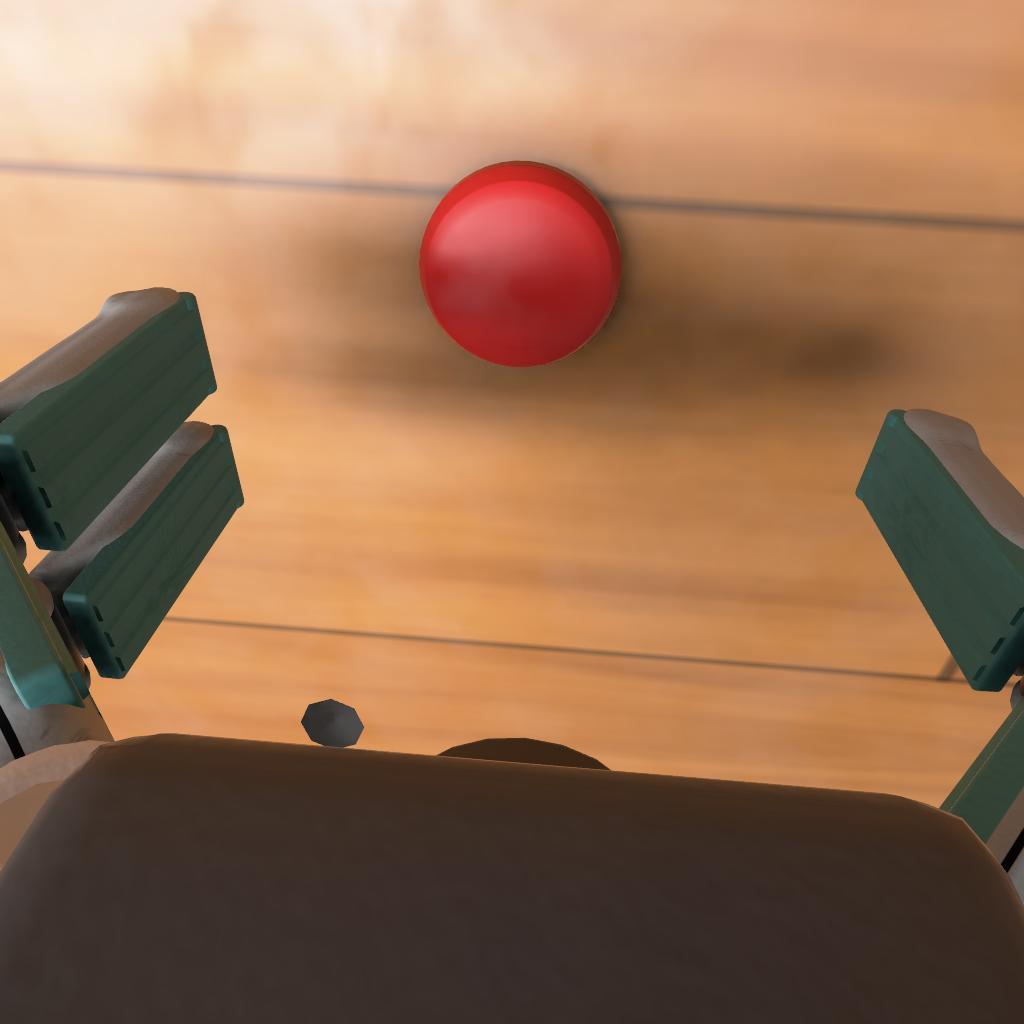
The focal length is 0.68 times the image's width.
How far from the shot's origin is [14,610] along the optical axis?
6.1cm

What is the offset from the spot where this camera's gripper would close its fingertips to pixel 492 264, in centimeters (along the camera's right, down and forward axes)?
(-1.0, -3.6, 1.6)

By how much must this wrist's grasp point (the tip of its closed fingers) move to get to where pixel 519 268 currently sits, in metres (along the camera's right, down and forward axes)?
(-0.004, -0.035, 0.016)

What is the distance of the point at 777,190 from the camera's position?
144 mm

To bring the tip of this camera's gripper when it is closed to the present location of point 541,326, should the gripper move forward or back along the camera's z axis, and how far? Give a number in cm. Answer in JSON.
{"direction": "forward", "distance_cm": 2.3}

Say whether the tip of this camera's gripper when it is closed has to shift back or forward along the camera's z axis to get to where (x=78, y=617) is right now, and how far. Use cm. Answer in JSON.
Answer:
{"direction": "back", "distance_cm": 3.1}

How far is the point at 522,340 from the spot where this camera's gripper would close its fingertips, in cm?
3.4

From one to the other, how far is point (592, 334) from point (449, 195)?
42 millimetres

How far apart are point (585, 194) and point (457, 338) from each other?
0.040 metres

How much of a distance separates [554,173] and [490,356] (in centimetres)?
4.0

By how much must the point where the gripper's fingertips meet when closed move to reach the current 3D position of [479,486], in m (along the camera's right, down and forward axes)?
(-0.015, 0.009, 0.063)

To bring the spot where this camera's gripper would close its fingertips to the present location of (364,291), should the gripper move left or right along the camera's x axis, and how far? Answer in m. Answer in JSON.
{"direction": "left", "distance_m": 0.040}

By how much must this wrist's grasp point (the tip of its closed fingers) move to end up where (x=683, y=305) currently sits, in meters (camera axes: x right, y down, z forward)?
(0.033, -0.031, 0.028)

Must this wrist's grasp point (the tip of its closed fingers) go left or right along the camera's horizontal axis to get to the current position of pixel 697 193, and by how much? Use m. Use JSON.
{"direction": "right", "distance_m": 0.033}

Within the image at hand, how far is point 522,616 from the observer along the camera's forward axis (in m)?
0.226

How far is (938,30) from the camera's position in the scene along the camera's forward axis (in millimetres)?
126

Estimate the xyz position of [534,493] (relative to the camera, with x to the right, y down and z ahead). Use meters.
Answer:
(0.006, -0.005, 0.195)

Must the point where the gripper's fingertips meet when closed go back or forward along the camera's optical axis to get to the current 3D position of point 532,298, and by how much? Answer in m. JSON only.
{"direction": "forward", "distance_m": 0.019}

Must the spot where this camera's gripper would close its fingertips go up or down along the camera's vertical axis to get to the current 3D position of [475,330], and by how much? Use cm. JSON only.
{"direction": "up", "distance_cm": 2.5}

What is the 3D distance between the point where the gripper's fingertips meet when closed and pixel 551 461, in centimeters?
5.7
